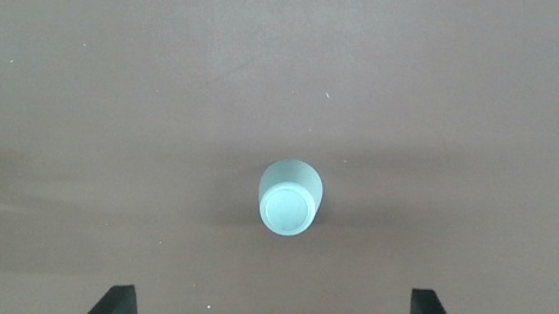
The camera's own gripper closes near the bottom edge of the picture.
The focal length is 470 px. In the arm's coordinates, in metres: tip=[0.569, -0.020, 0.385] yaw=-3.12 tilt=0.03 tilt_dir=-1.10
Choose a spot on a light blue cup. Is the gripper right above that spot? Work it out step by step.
Light blue cup: at (291, 185)
Where the gripper would land: (301, 152)
Error right in the image ≈ -0.009 m
Error up in the image ≈ -0.022 m
Image right, in the arm's axes = (cos(yaw), sin(yaw)) = (cos(-3.12), sin(-3.12)) = (-1.000, -0.022)
Image up, in the arm's axes = (-sin(yaw), cos(yaw)) = (0.022, -1.000)
Move = error right * image right + error up * image up = -0.009 * (-1.000, -0.022) + (-0.022) * (0.022, -1.000) = (0.009, 0.022) m
Target = tip + move = (0.569, -0.020) + (0.009, 0.022) = (0.578, 0.002) m
Distance to move = sqrt(0.009^2 + 0.022^2) = 0.024 m
Lined up (within 0.02 m)? 0.024 >= 0.02, so no
